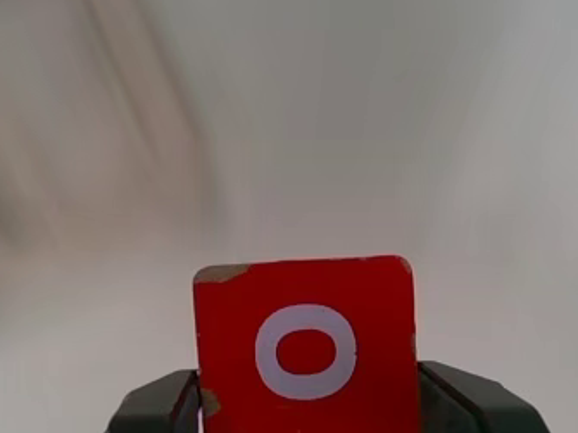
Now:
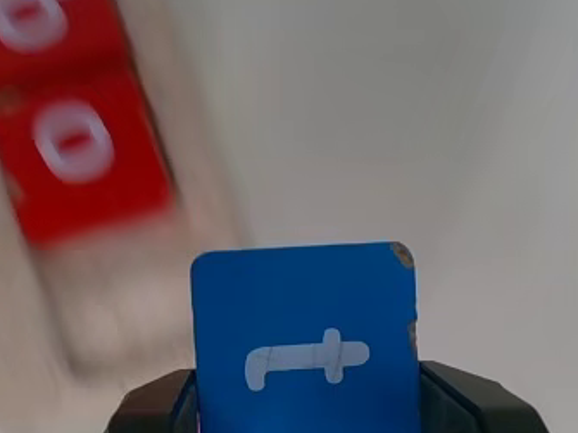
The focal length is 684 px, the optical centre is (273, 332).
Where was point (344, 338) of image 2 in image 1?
moved
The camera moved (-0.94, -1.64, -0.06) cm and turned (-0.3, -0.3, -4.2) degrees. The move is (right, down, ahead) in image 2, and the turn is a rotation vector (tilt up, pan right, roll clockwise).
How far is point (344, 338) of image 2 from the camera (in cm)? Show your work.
Match in image 1: it moved, so can't triangulate
Estimated depth ≈ 9.6 cm
